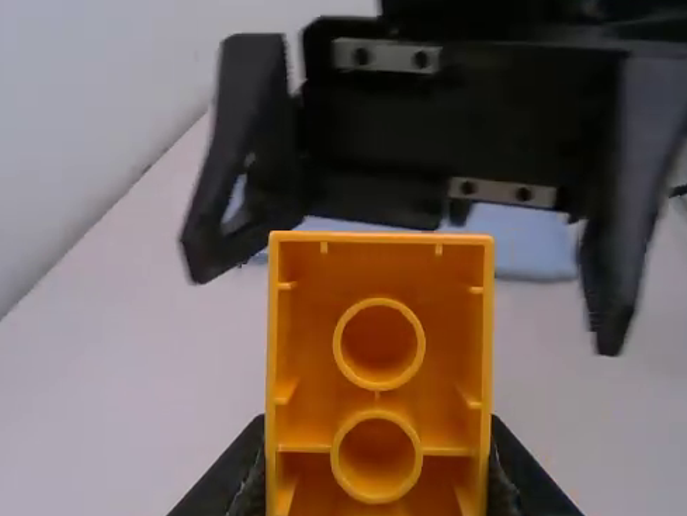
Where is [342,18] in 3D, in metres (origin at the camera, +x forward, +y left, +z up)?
(0.170, 0.000, 0.075)

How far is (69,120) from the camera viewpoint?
1.941 ft

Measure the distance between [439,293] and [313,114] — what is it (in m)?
0.121

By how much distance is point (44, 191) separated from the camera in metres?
0.558

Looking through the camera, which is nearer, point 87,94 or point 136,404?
point 136,404

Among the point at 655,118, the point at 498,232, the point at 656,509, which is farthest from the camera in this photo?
the point at 498,232

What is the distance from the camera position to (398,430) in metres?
0.078

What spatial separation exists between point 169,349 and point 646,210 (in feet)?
1.340

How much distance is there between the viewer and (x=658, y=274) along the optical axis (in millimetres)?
537

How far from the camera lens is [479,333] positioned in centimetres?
7.5

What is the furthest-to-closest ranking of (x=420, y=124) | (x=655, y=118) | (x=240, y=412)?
(x=240, y=412), (x=420, y=124), (x=655, y=118)

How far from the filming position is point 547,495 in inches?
2.55

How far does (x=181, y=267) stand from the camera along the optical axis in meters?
0.550

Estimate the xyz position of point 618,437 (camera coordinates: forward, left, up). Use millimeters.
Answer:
(377, -193, -126)

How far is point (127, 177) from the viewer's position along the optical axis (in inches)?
27.89

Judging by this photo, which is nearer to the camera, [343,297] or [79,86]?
[343,297]

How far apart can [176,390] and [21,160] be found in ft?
0.932

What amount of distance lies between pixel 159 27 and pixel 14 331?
480mm

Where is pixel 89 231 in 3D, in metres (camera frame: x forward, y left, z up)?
(0.610, 0.278, 0.029)

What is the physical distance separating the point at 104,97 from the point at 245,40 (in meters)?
0.564

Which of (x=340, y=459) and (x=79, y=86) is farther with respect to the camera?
(x=79, y=86)

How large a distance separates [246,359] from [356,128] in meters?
0.302

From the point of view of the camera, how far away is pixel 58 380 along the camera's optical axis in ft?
1.403
